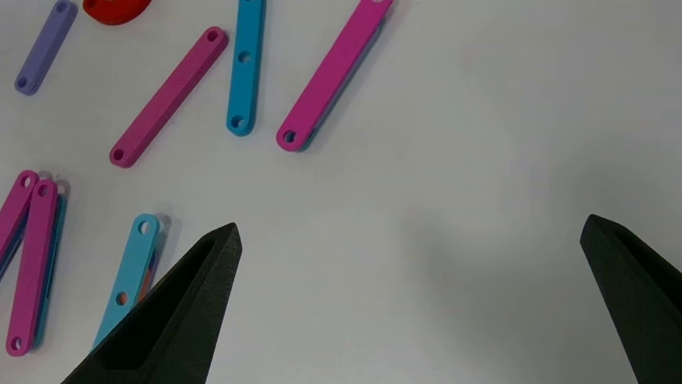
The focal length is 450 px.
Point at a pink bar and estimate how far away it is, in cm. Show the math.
Location: (211, 43)
Edges: (116, 164), (222, 30)
Apparent size = sqrt((222 - 116)**2 + (164 - 30)**2) = 171 px
Actual size ~ 12.7 cm
Distance = focal length * actual size / apparent size = 450 * 12.7 / 171 = 33.4 cm
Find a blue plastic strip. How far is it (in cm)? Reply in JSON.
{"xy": [242, 83], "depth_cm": 31.4}
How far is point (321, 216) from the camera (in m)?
0.290
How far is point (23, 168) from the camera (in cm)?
35.5
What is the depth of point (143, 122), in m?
0.326
